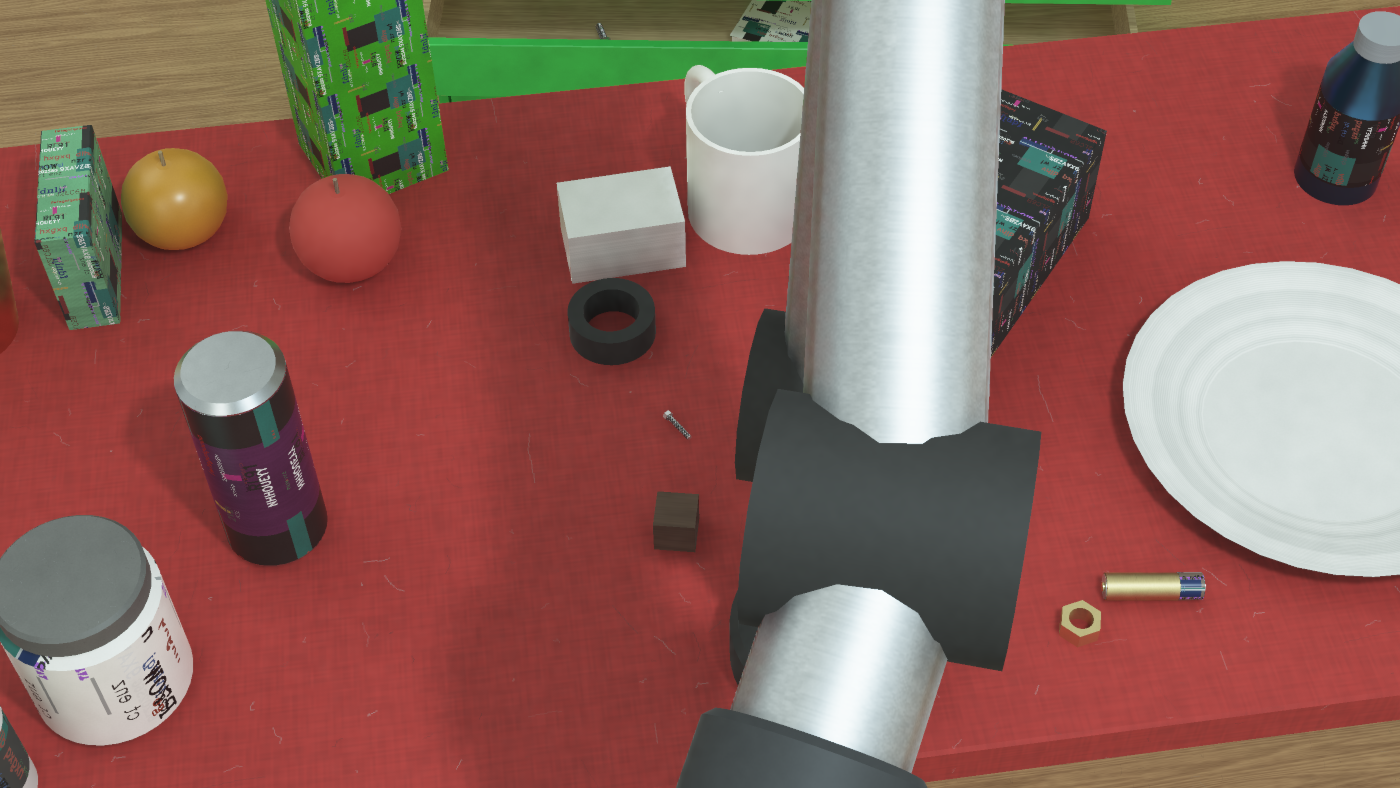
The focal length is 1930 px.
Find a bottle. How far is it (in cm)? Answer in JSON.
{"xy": [1354, 116], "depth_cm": 111.3}
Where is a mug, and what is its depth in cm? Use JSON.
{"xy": [739, 182], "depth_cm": 109.9}
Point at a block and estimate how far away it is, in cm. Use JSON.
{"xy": [676, 521], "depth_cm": 99.6}
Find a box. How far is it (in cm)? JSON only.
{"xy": [79, 227], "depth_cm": 106.1}
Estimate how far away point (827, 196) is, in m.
0.592
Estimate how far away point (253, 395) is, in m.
0.907
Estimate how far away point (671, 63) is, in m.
1.991
